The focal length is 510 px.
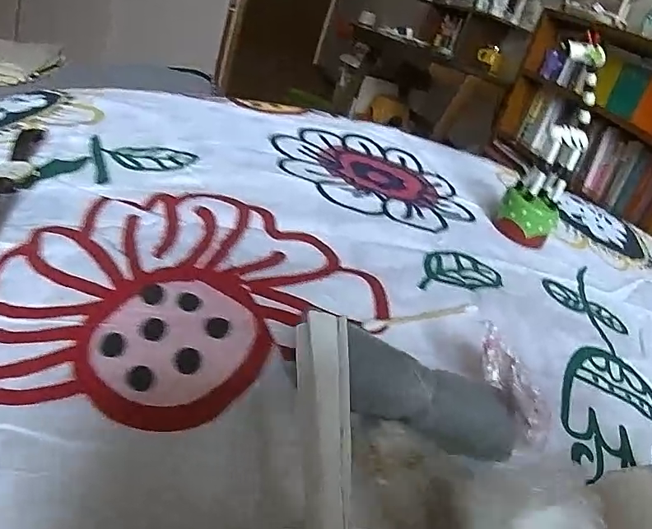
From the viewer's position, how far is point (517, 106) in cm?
168.2

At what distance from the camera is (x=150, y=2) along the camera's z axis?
292.0cm

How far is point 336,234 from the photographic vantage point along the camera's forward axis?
283mm

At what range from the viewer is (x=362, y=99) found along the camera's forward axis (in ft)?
9.14

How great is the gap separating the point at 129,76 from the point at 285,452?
210.3 centimetres

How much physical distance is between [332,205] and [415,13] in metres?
2.86

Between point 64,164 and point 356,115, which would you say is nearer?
point 64,164

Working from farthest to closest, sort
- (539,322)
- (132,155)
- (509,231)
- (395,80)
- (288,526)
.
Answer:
(395,80) → (509,231) → (132,155) → (539,322) → (288,526)

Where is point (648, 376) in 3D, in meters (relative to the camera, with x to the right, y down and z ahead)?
(0.200, 0.056, 0.266)

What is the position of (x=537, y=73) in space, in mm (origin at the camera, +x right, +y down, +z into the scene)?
(711, -716, 1597)

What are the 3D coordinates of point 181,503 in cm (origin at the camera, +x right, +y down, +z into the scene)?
(-4.3, 6.7, 13.2)

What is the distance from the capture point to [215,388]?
0.17m

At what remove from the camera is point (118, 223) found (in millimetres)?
244

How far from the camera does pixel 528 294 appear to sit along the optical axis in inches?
11.53

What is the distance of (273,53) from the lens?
446.5cm

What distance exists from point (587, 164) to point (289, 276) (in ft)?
4.77

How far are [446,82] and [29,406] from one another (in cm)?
180.1

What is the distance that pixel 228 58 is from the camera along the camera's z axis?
330.6cm

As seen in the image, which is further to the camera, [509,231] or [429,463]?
[509,231]

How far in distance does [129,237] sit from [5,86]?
76.33 inches

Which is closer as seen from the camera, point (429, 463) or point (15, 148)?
point (429, 463)

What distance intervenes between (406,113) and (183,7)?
1.65 metres

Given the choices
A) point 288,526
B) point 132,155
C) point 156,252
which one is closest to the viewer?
point 288,526
